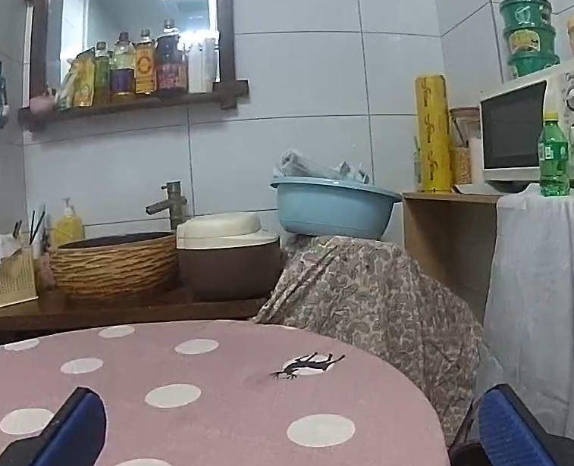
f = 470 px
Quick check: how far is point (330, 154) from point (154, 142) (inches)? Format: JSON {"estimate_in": 22.5}
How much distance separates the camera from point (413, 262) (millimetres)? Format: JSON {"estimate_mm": 1101}
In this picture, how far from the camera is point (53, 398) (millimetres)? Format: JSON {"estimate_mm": 525}
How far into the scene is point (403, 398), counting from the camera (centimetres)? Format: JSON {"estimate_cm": 49.8}
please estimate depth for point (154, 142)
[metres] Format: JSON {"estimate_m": 1.441}
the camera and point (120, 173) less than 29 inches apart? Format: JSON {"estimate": false}
